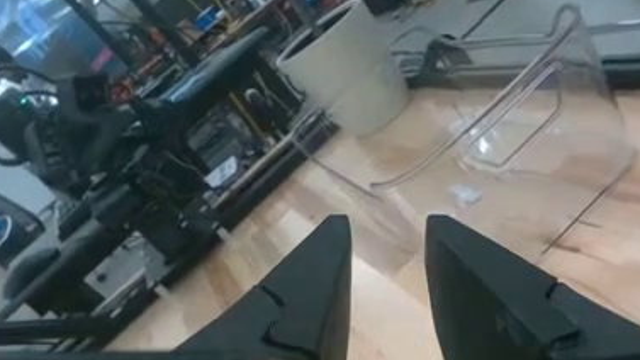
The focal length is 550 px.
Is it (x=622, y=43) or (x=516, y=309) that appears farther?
(x=622, y=43)

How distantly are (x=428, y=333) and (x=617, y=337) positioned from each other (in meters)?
0.31

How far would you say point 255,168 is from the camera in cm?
83.0

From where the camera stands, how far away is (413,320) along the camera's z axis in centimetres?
37.5

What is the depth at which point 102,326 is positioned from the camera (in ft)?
2.43

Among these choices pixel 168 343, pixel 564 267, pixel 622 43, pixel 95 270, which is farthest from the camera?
pixel 622 43

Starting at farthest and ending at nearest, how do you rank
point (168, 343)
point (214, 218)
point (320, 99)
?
point (214, 218) → point (320, 99) → point (168, 343)

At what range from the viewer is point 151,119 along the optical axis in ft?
2.13

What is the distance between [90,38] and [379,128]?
68.0cm

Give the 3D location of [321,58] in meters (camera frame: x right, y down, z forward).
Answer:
(0.002, -0.143, 0.641)

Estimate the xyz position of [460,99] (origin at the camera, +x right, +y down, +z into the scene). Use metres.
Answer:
(0.153, -0.088, 0.592)

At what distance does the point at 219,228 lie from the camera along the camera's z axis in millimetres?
755

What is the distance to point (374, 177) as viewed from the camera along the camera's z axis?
0.58 meters

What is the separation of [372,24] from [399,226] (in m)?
0.30

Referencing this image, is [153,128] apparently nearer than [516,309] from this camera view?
No

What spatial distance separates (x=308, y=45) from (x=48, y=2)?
0.65 m

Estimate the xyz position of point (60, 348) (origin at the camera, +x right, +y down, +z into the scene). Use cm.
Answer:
(-33.8, 21.8, 74.1)

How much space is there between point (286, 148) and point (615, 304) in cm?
58.8

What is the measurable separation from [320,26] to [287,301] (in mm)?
666

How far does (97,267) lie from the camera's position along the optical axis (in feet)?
3.32

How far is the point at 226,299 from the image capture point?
60.1 centimetres

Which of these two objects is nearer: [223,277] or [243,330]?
[243,330]

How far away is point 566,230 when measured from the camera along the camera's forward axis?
34.3 cm
